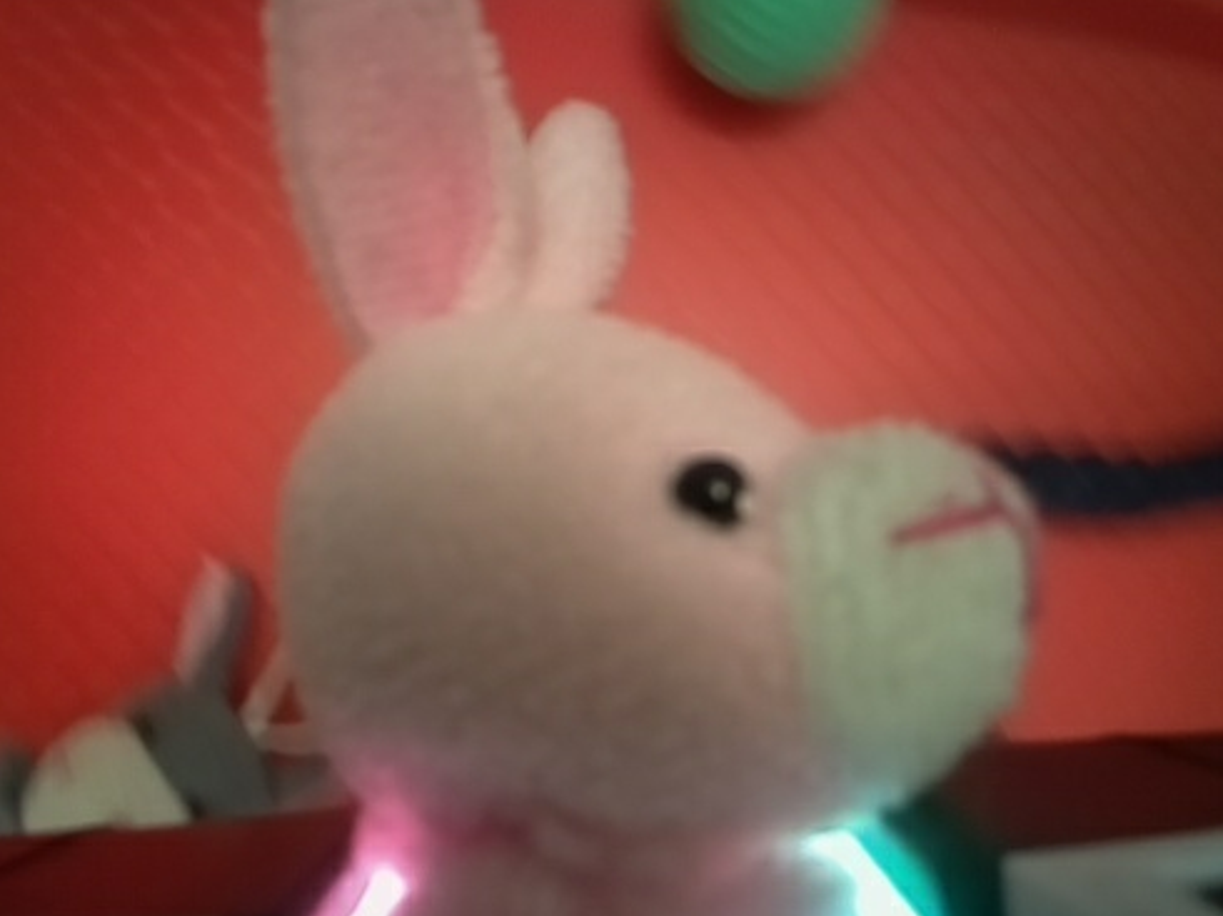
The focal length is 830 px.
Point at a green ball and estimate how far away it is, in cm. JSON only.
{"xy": [769, 31], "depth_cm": 14.3}
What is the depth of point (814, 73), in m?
0.149
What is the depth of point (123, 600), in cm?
16.6
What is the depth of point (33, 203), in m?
0.161
